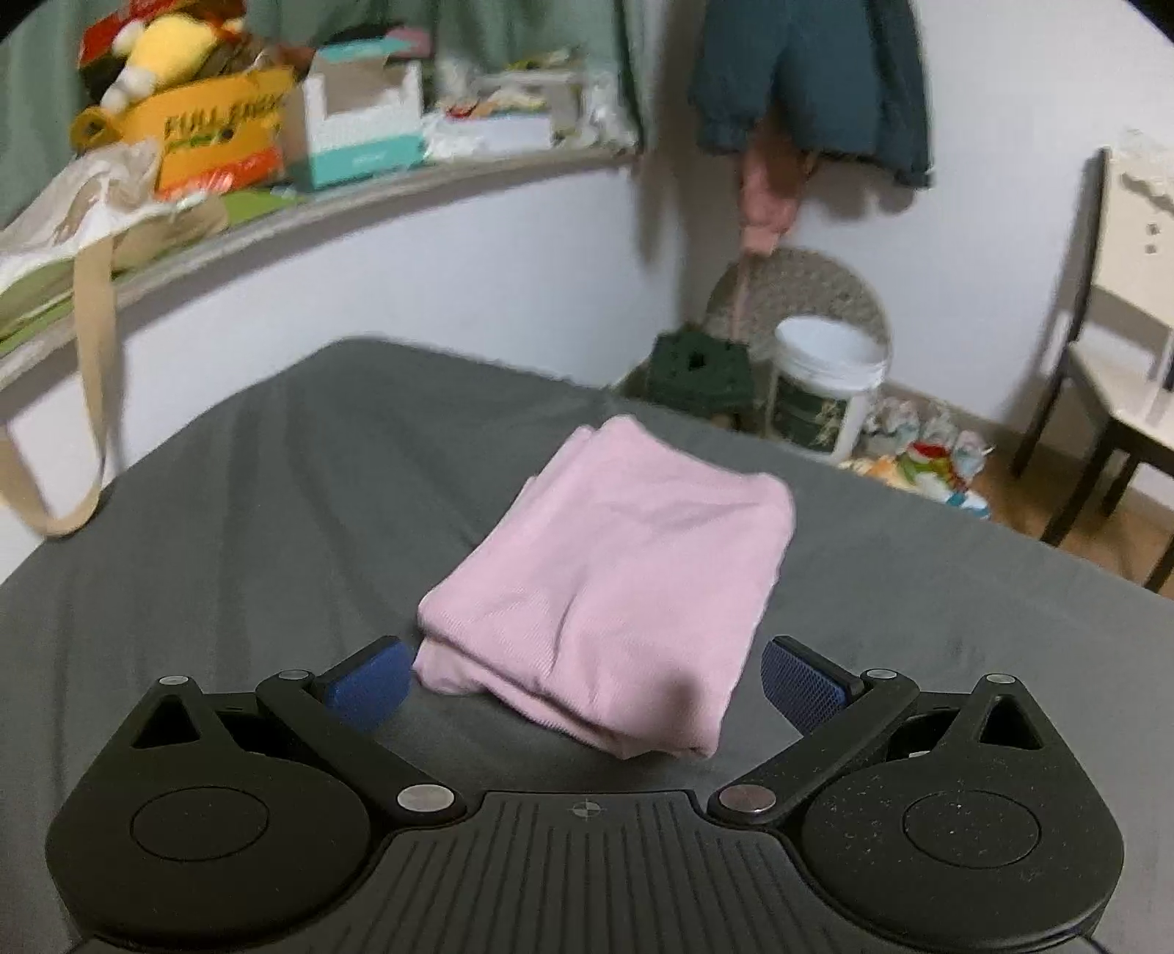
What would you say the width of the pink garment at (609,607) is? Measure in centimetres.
13.3

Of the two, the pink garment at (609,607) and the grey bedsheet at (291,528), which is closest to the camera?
pink garment

